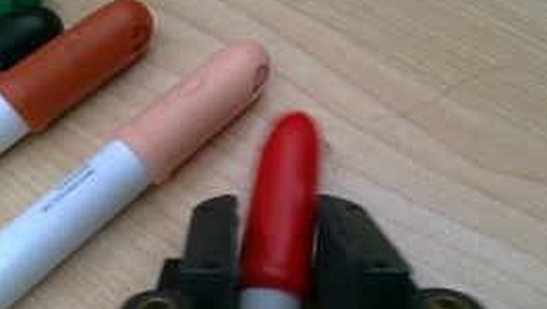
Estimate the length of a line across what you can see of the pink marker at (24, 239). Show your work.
True size ≈ 1.4 cm
Opposite edges: (10, 222), (49, 270)
Apparent size = sqrt((49 - 10)^2 + (270 - 222)^2) = 62 px
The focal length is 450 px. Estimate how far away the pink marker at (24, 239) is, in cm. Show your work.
Distance = focal length * true size / apparent size = 450 * 1.4 / 62 = 10.2 cm
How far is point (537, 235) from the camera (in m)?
0.117
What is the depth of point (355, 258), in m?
0.071
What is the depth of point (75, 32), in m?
0.121
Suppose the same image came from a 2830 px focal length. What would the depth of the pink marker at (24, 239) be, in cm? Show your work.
Distance = focal length * true size / apparent size = 2830 * 1.4 / 62 = 63.9 cm
